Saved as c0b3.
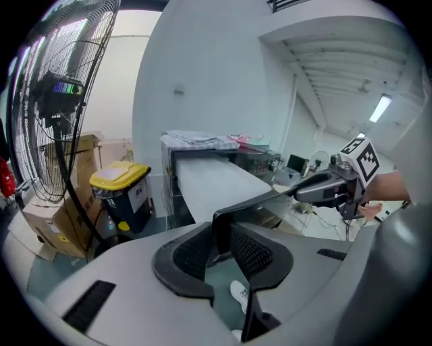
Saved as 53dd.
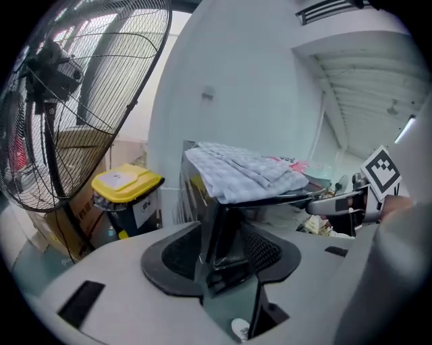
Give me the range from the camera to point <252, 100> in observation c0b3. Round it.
Its depth is about 112 cm.
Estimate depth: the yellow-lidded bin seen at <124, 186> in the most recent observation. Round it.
Estimated at 44 cm.
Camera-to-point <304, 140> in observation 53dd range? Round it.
Looks like 131 cm.
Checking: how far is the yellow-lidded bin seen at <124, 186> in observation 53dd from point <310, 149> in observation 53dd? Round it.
About 249 cm apart.
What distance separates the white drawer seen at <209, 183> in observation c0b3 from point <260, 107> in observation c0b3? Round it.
Best guess: 152 cm.
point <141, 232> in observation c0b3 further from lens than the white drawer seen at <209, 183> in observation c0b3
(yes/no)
yes
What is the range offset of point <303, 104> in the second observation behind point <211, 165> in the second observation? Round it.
91 cm farther.
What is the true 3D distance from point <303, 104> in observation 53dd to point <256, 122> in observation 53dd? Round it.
It's about 99 cm.
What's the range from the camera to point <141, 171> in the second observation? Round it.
Approximately 63 cm.
